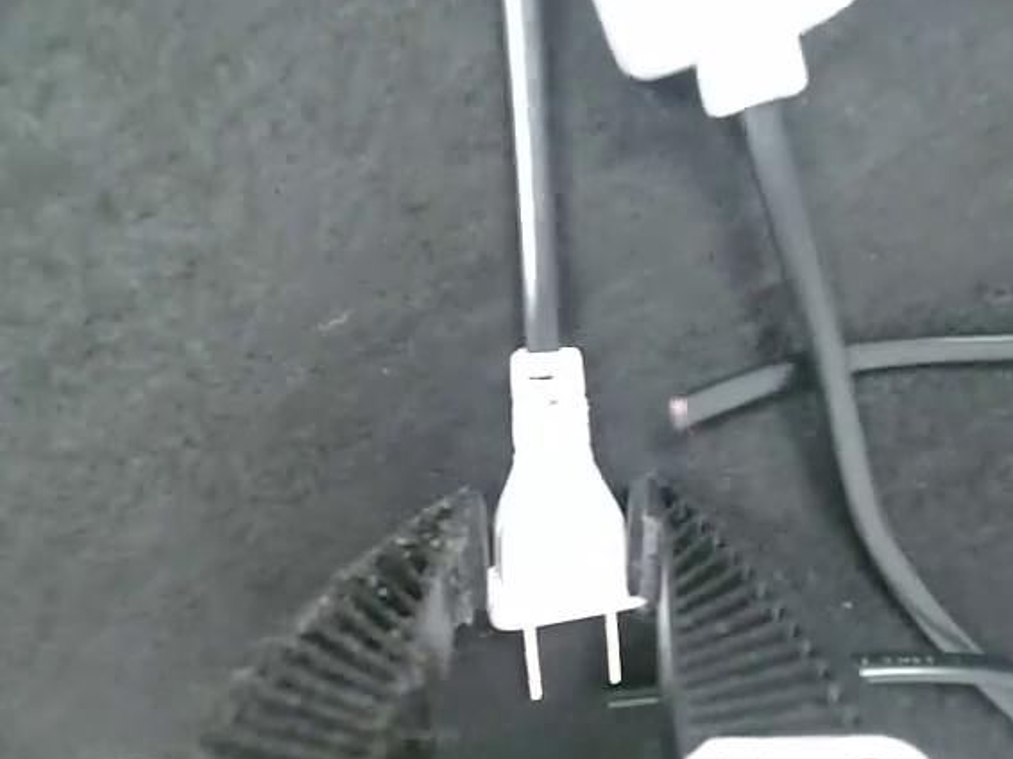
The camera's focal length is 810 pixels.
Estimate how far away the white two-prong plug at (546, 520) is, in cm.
11.0
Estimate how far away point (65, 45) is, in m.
0.107
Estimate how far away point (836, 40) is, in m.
0.111
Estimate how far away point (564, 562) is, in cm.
11.2
